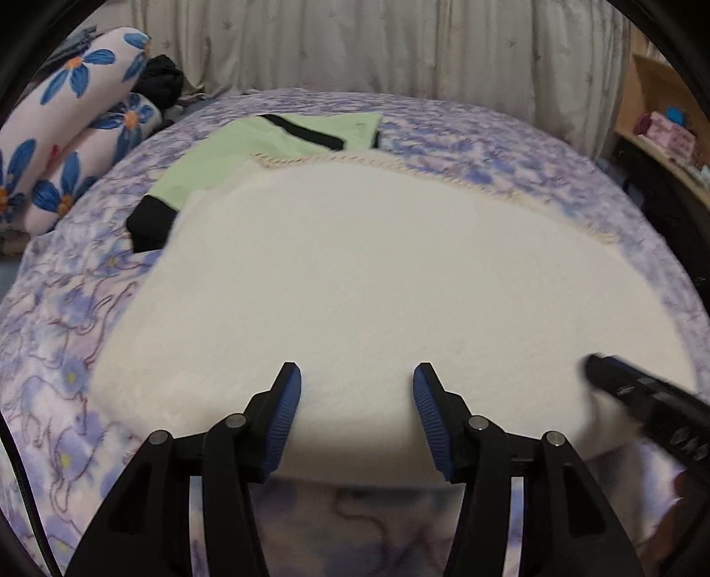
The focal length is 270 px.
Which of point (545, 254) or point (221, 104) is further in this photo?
point (221, 104)

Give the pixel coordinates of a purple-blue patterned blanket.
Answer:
(66, 319)

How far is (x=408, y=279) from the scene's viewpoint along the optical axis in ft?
0.557

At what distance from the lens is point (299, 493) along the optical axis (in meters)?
0.111

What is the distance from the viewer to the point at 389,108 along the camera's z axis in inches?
24.09

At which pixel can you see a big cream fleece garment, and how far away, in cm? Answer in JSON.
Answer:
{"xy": [377, 284], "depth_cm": 16.7}

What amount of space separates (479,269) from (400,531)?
0.567 feet

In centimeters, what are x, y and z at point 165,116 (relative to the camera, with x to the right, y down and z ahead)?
(-76.2, -75.0, 71.3)

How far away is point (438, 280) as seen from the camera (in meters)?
0.170

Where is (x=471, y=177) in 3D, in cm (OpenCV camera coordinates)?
(17.7, -18.5, 35.3)

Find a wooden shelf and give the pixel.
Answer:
(640, 88)

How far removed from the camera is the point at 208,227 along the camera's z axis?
20.1 centimetres

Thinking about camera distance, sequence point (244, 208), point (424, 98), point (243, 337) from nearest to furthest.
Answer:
point (243, 337), point (244, 208), point (424, 98)

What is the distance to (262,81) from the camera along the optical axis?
0.920 meters

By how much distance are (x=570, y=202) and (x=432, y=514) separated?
0.539 metres

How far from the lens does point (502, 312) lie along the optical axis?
156 millimetres

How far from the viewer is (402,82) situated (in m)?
0.909

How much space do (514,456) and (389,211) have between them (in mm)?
196

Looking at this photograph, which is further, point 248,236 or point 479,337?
point 248,236

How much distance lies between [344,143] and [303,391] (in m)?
0.304
